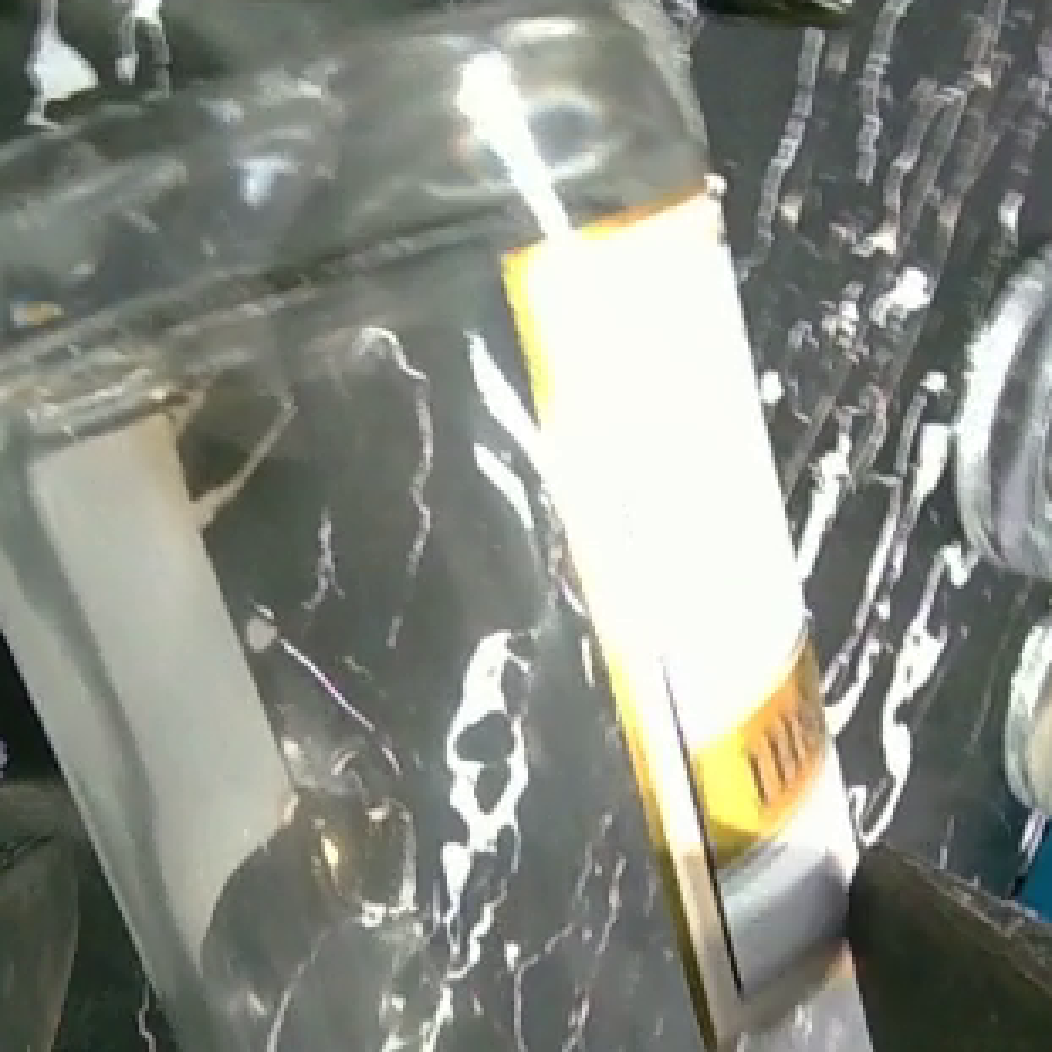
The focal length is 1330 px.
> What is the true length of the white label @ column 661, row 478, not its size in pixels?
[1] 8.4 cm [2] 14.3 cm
[1]
